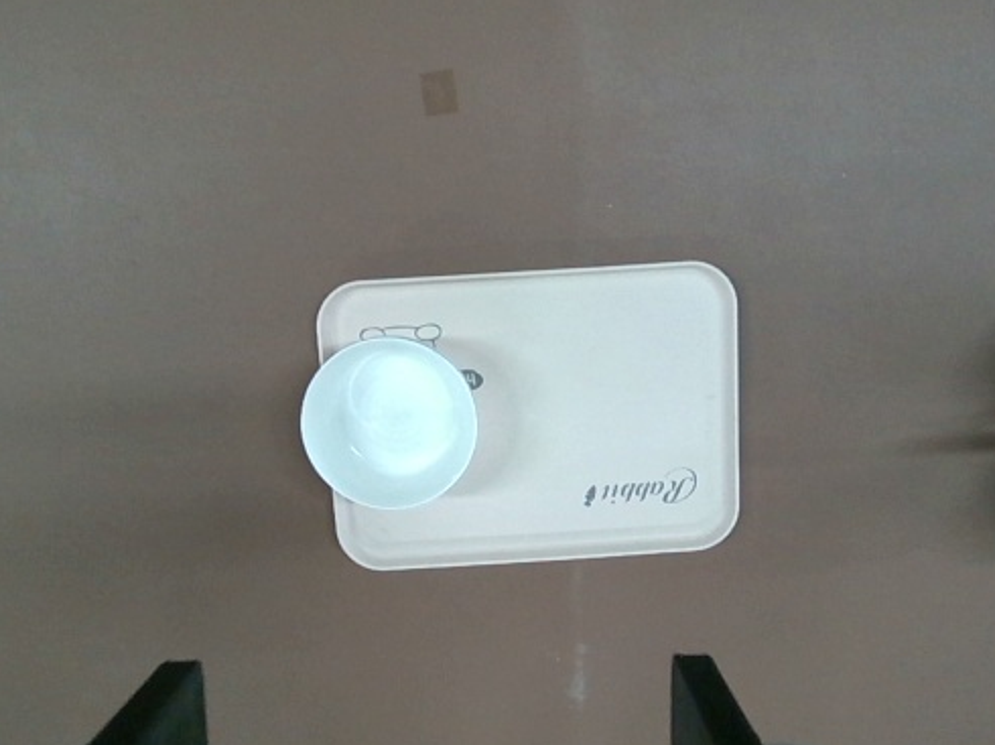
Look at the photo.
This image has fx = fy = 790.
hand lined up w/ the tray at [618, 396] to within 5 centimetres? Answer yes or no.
no
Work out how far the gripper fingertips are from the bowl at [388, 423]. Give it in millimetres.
417 millimetres from the fingertips.
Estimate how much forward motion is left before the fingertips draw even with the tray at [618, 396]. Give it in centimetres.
That'd be 42.9 centimetres.
